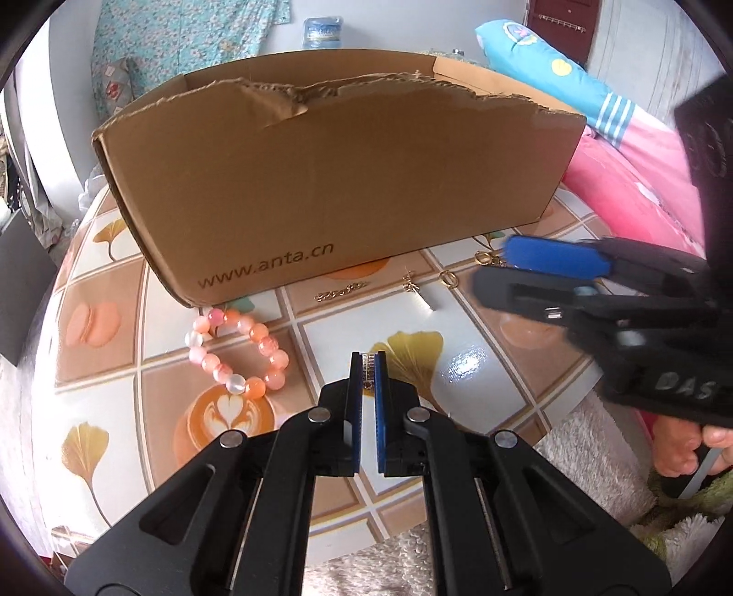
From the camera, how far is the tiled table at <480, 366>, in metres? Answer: approx. 0.136 m
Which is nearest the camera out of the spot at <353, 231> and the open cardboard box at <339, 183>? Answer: the open cardboard box at <339, 183>
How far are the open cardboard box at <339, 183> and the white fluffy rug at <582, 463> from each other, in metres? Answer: approx. 0.212 m
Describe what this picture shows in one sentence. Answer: A black gripper reaches over a tile-patterned tabletop holding a beaded bracelet, small gold-coloured jewellery pieces and an open cardboard box, with another gripper at the right.
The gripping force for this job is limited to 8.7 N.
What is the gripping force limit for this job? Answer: The gripping force limit is 8.7 N.
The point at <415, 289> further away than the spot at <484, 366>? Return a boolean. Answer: true
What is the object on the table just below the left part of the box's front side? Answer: It is a bracelet of pink, orange and clear beads.
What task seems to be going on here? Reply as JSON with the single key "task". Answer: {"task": "handling small pieces of jewellery on a table with grippers"}
